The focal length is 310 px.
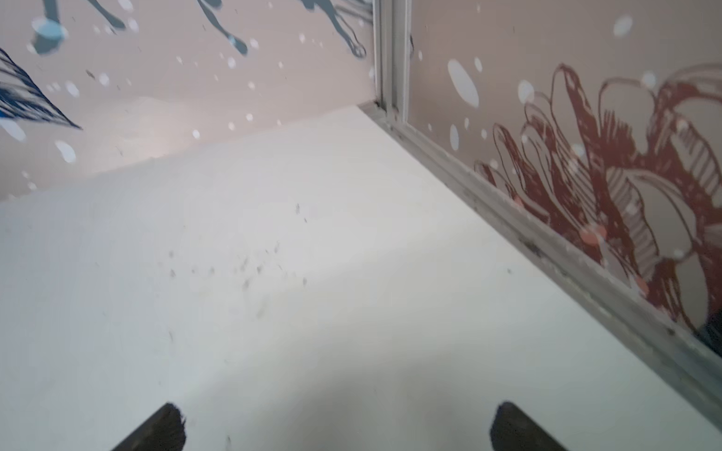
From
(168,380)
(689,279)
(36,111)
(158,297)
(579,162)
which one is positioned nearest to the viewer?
(168,380)

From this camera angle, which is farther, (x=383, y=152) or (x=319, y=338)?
(x=383, y=152)

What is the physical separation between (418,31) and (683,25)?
11.83 inches

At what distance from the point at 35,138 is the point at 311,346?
479 millimetres

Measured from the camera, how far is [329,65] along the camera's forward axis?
50.2 cm

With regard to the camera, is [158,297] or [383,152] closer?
[158,297]

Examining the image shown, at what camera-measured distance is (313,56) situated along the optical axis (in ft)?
1.599

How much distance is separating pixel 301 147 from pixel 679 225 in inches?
14.03

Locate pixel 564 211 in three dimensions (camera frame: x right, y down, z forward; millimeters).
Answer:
(200, -12, 334)

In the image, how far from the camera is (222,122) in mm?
468

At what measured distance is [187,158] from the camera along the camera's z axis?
397 mm

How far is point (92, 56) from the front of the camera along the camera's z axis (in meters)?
0.377

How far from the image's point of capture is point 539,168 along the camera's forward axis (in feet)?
1.142

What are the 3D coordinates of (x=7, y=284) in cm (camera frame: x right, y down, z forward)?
(-30.3, 4.7, 23.8)

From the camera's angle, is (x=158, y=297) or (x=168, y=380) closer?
(x=168, y=380)

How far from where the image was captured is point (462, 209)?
0.296 metres

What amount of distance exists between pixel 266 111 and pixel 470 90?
11.56 inches

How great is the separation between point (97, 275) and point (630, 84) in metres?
0.445

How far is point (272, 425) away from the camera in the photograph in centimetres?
16.0

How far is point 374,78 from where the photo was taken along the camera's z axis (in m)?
0.539

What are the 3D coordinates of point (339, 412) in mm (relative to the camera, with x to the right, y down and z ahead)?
(-12, 95, 165)

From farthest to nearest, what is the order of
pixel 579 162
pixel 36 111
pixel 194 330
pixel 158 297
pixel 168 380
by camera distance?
1. pixel 36 111
2. pixel 579 162
3. pixel 158 297
4. pixel 194 330
5. pixel 168 380

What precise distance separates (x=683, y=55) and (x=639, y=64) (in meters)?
0.024
